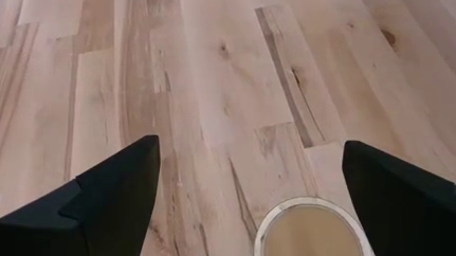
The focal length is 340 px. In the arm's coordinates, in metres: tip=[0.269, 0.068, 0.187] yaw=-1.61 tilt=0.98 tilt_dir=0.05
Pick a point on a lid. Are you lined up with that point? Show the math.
Lid: pixel (311, 242)
Going straight down, the gripper lands at: (262, 224)
Gap right in the picture ≈ 0.024 m
Gap up in the picture ≈ -0.009 m
Picture right, in the arm's axes = (cos(yaw), sin(yaw)) = (cos(-1.61), sin(-1.61)) = (-0.039, -0.999)
Picture up, in the arm's axes = (-sin(yaw), cos(yaw)) = (0.999, -0.039)
Move = gap right * picture right + gap up * picture up = 0.024 * (-0.039, -0.999) + (-0.009) * (0.999, -0.039) = (-0.010, -0.024) m
New position = tip + move = (0.269, 0.068) + (-0.010, -0.024) = (0.259, 0.044) m
Distance to move = sqrt((-0.010)^2 + (-0.024)^2) = 0.026 m
Lined up (within 0.02 m)? 0.026 >= 0.02, so no
